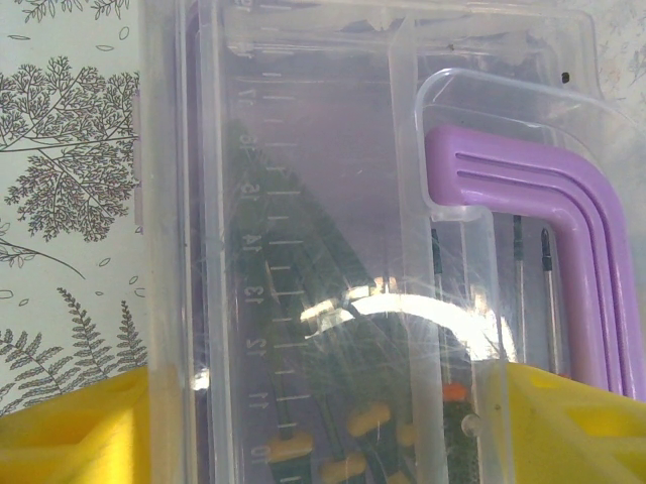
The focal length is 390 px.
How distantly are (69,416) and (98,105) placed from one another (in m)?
0.162

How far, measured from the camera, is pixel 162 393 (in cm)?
8.5

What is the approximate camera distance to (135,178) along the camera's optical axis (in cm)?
18.7

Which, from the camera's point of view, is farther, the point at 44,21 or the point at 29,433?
the point at 44,21

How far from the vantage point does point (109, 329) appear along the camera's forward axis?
18.1 centimetres

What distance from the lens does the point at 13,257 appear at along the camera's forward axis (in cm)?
17.4

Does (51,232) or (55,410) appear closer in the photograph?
(55,410)

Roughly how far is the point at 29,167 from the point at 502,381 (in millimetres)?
207

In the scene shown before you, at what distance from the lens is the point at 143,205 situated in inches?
7.11

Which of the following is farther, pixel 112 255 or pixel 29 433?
pixel 112 255

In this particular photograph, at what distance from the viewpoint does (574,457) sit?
0.200 ft

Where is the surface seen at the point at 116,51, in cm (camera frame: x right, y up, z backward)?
(-10.2, 9.3, -18.9)

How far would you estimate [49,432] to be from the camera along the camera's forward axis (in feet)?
0.234

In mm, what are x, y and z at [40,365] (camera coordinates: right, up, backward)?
(-128, -55, -174)

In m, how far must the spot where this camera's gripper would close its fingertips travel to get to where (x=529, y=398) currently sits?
0.042

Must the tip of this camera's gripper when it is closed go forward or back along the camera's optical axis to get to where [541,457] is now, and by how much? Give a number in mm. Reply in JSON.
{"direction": "back", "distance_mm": 23}

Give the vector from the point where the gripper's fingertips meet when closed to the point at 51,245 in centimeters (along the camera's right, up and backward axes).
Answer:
(-12.7, 3.3, -8.4)

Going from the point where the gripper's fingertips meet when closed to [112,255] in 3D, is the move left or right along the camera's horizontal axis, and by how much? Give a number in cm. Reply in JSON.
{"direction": "left", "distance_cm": 10.2}

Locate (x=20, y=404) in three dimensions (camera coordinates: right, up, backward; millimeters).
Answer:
(-134, -71, -171)

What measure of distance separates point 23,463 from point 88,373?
138 mm

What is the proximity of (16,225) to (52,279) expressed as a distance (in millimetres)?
29

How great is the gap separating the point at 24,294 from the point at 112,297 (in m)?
0.036

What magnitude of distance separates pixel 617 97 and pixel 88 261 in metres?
0.336

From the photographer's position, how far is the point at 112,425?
67mm

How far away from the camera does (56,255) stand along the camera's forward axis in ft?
0.583
